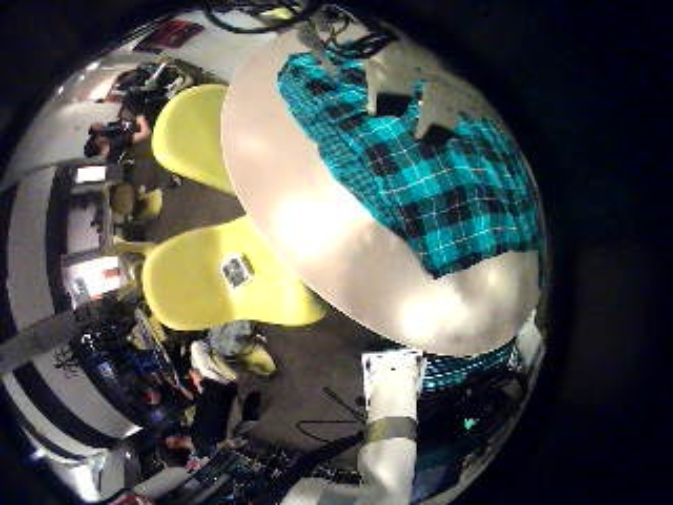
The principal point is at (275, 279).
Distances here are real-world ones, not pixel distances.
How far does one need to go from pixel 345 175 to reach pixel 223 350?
1.298 metres

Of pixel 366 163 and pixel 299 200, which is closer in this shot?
pixel 366 163

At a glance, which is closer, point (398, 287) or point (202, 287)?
point (398, 287)

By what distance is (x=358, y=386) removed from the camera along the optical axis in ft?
3.463

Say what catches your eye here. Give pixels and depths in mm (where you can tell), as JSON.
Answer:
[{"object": "round table", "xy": [316, 232], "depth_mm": 224}, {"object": "plaid shirt", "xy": [421, 158]}]

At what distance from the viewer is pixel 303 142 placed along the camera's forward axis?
0.194m

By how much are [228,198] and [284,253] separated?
1.337m

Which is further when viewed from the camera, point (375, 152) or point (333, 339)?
point (333, 339)

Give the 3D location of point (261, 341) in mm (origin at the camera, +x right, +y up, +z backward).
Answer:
(-116, -601, -1463)

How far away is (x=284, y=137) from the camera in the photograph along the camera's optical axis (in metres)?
0.205

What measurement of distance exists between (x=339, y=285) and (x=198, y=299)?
0.668 m

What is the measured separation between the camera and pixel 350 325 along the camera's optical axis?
3.310 feet

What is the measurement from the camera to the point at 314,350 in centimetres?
120.3

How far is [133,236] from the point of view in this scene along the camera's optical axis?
2434 mm

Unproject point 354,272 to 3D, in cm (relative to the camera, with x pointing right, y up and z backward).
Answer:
(11.5, 1.1, -21.0)

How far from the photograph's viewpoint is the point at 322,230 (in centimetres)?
21.9

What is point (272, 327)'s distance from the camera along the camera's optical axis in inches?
53.51

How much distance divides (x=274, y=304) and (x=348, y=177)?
58.2 centimetres
